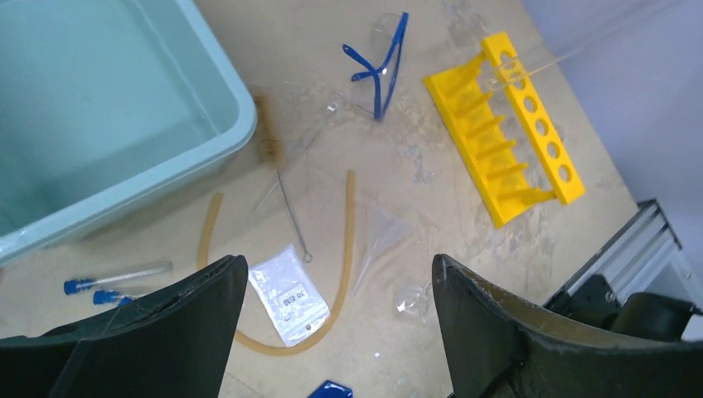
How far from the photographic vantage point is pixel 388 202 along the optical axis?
1.476 feet

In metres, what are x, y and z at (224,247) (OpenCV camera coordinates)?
(-0.140, 0.047, 0.375)

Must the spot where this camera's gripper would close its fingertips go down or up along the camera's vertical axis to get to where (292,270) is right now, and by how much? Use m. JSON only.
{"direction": "down", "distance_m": 0.050}

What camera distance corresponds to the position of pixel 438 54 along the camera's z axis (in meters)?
0.520

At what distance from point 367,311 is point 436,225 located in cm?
14.3

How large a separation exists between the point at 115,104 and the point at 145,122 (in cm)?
3.3

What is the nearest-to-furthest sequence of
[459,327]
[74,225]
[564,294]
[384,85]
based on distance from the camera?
[459,327] < [74,225] < [384,85] < [564,294]

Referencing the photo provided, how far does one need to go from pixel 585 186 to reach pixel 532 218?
0.133m

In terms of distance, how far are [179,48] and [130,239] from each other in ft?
0.617

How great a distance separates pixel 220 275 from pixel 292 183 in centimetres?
29.9

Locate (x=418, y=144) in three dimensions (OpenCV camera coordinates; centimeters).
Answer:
(8.3, -7.8, 48.0)

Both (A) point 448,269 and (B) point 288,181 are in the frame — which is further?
(B) point 288,181

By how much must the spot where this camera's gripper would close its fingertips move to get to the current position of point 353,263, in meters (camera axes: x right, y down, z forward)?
(0.004, 0.047, 0.272)

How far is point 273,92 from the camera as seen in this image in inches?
16.70

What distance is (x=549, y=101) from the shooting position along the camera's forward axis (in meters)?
0.583

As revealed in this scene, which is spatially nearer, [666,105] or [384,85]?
[384,85]

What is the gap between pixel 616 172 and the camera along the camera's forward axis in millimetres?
609

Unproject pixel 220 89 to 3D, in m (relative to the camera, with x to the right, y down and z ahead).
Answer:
(-0.108, -0.089, 0.281)

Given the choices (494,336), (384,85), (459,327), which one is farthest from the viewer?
(384,85)

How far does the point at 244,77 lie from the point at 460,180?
309mm

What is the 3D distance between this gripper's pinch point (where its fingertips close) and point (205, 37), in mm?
212

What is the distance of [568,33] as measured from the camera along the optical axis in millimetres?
582

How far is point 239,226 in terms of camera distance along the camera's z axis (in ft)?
1.260

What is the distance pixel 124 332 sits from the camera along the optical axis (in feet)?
0.229

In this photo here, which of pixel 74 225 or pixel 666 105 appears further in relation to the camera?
pixel 666 105

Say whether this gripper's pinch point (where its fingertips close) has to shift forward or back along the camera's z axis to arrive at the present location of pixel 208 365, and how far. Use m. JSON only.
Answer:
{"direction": "back", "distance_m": 0.039}

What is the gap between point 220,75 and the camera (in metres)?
0.262
